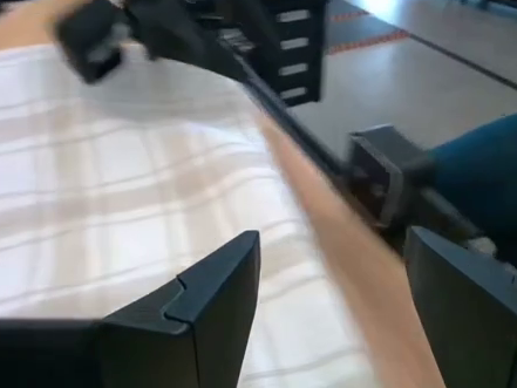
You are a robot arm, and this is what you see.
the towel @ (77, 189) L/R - left
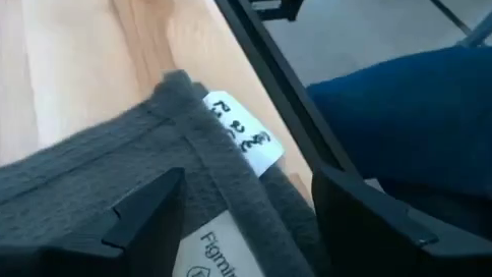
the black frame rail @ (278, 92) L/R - right
